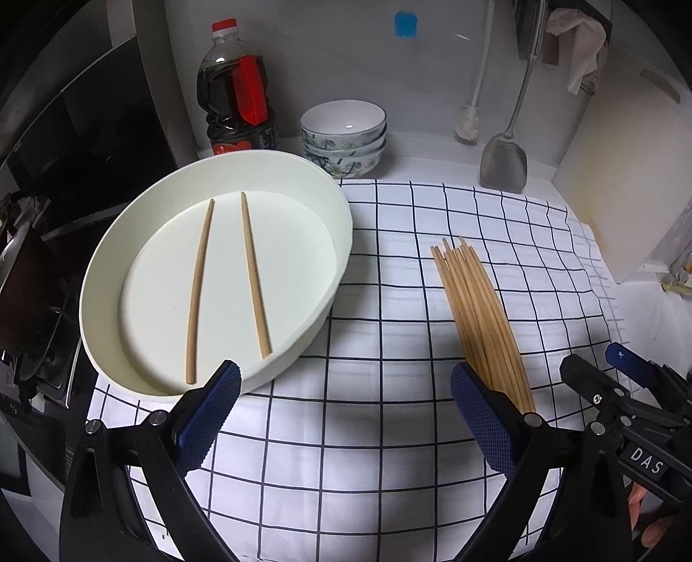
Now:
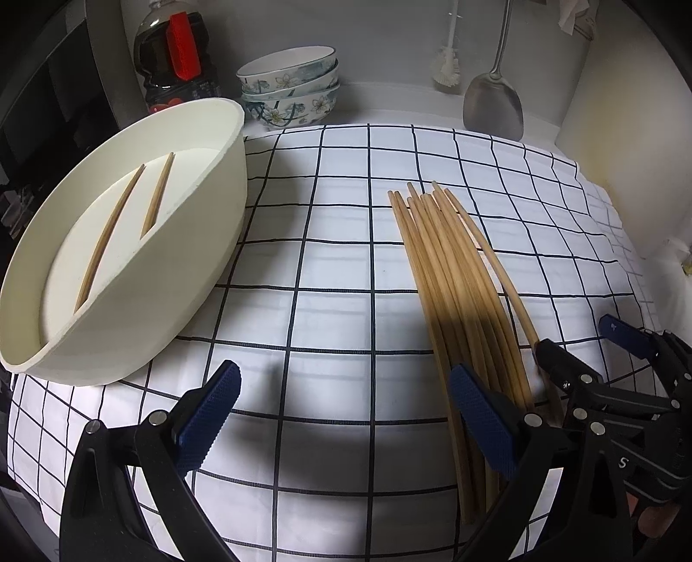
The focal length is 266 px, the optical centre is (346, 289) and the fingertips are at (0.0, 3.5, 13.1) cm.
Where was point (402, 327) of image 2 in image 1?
[445, 344]
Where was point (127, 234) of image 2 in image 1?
[231, 265]
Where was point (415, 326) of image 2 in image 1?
[453, 343]
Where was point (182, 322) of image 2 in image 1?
[303, 344]
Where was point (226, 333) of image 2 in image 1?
[335, 352]
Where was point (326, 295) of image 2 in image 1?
[396, 324]
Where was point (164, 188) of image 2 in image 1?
[250, 225]
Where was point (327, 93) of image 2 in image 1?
[378, 153]
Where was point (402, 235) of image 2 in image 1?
[442, 281]
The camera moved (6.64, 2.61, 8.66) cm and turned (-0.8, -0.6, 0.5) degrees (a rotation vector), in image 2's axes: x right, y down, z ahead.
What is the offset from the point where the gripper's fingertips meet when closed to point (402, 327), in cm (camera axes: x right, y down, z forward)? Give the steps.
Match in image 1: (445, 344)
Lens distortion: too large to triangulate
Depth: about 15.1 cm
Right of the camera = (x - centre x) * depth / focal length = (402 - 346) * 15.1 / 266 = 3.2 cm
Down from the camera = (y - centre y) * depth / focal length = (327 - 289) * 15.1 / 266 = 2.2 cm
Offset = (right, down, depth) - fingertips = (3.2, 2.2, 15.1) - (0.0, 3.5, 13.1) = (3.2, -1.3, 2.0) cm
Is that point where the fingertips would close? no
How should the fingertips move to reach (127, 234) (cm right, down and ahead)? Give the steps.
Match in image 1: (231, 265)
Lens distortion: too large to triangulate
Depth: about 16.4 cm
Right of the camera: about -18.5 cm
Down from the camera: about -4.6 cm
Offset = (right, down, depth) - fingertips = (-18.5, -4.6, 16.4) - (0.0, 3.5, 13.1) = (-18.5, -8.1, 3.3) cm
Is that point where the fingertips would close? no
